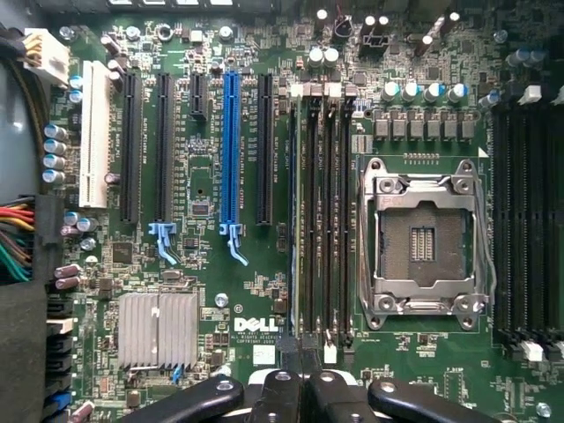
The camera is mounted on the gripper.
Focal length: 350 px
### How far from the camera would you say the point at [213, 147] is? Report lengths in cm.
21.4

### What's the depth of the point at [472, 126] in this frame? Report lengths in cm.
20.7

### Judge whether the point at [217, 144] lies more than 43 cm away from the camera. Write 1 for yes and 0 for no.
0

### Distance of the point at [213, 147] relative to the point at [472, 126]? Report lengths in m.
0.158

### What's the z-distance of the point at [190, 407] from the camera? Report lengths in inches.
3.1

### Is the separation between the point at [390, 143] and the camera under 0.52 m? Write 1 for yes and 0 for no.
1

